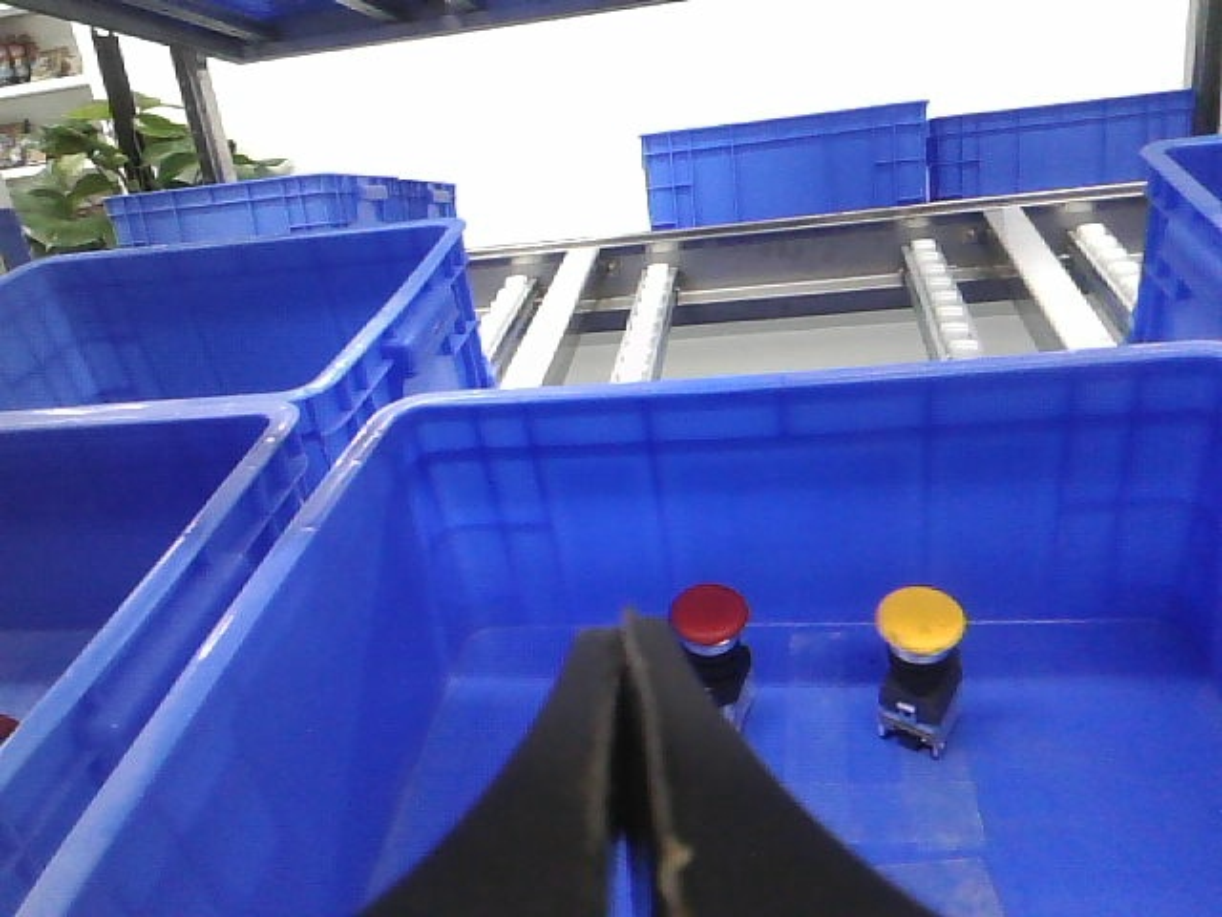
How wide is the yellow button seen at (923, 621) from the gripper's point of view in cm? Leave out the unit.
3.8

ok so the box seen at (287, 205) and the red button seen at (711, 612), which one is further away from the camera in this shot
box

the red button seen at (711, 612) how wide
In cm, please. Leave out the unit.
3.8

From the camera, how far is the yellow button seen at (923, 621) in cm? Leave out the unit.
43.1

What's the range from the camera to the supply crate seen at (833, 161) in cm? Leave out the unit.
143.3

